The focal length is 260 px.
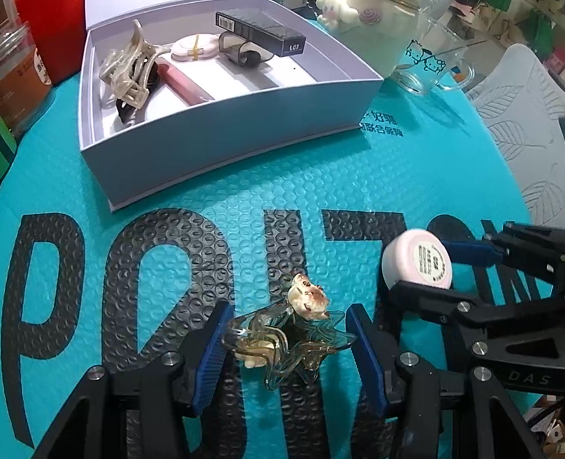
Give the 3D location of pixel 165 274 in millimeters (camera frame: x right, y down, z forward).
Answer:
(-68, 26, 140)

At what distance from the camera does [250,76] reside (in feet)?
0.749

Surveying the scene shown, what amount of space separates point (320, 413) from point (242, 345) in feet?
0.246

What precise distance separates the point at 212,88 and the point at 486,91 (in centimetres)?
55.3

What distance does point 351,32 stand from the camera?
21.6cm

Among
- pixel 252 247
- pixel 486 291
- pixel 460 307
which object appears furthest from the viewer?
pixel 486 291

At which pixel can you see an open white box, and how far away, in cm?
(224, 142), 15.9 cm

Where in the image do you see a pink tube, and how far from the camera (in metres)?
[185,82], 0.192 metres

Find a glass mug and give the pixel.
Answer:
(429, 65)

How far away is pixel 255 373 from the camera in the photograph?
126 millimetres

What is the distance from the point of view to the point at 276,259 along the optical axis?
157mm

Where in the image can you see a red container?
[52,14]

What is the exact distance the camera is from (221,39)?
8.33 inches

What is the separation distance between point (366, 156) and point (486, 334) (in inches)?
6.65

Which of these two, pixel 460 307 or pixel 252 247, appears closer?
pixel 460 307

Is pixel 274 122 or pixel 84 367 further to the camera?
pixel 274 122

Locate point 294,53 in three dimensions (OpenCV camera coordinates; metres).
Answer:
(0.009, -0.151, 0.188)

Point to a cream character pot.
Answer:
(378, 6)

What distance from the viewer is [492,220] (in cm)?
22.3

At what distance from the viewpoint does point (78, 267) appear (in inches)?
5.05

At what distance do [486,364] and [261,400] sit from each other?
111 millimetres

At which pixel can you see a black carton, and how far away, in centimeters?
(262,29), 17.8 centimeters

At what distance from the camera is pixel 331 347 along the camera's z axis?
0.322ft
